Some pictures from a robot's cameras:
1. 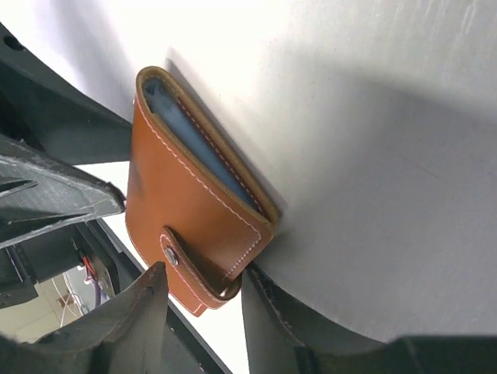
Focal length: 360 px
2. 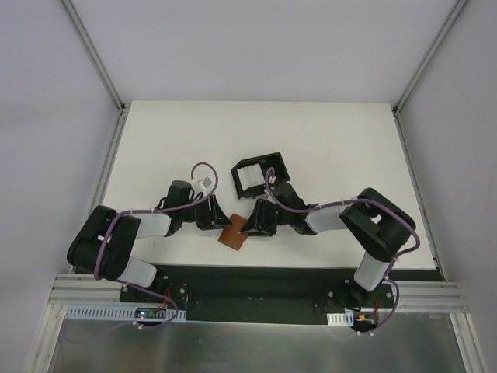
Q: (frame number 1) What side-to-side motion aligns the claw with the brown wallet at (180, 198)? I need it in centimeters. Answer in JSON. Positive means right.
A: {"right_cm": -0.9}
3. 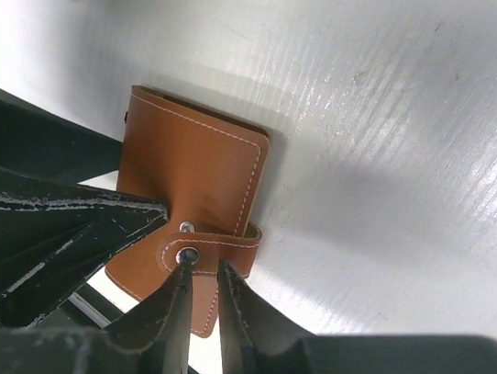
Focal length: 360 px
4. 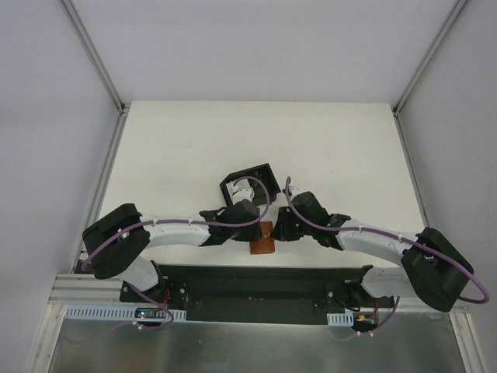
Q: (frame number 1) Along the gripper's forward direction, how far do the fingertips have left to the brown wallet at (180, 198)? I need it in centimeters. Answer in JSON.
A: {"answer_cm": 0.9}
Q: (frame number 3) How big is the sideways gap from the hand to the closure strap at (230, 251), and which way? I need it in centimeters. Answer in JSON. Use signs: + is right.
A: {"right_cm": 1.1}
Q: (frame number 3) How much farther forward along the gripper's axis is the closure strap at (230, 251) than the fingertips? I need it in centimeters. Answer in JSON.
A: {"answer_cm": 1.0}
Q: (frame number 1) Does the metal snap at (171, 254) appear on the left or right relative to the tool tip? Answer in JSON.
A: {"answer": "left"}
